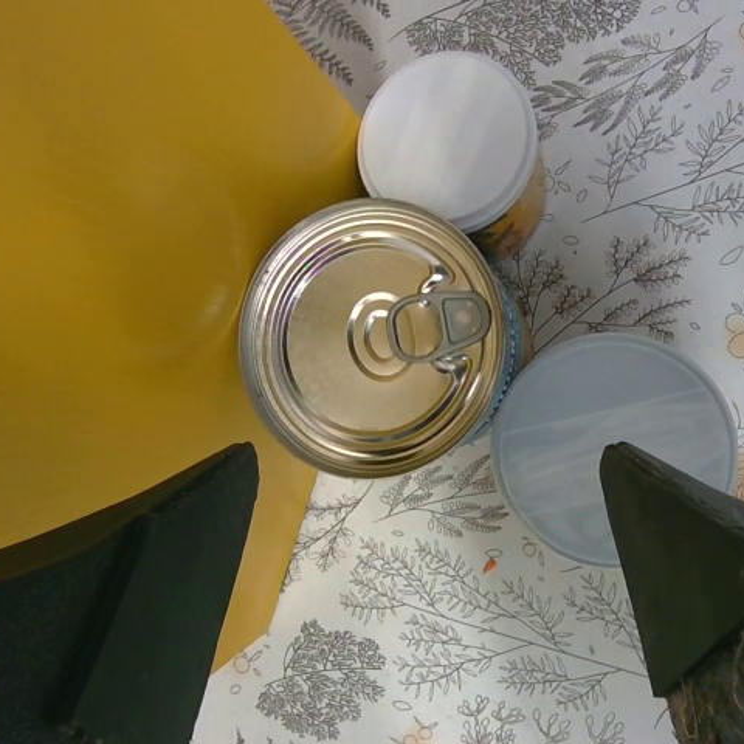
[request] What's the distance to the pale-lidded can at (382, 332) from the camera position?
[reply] 7.4 in.
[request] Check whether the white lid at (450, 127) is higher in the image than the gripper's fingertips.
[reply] Yes.
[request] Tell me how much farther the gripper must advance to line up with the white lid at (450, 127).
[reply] 5.0 in.
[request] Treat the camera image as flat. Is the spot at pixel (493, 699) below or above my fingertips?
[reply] Below.
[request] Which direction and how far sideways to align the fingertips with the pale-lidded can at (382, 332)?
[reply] 0.6 in left.
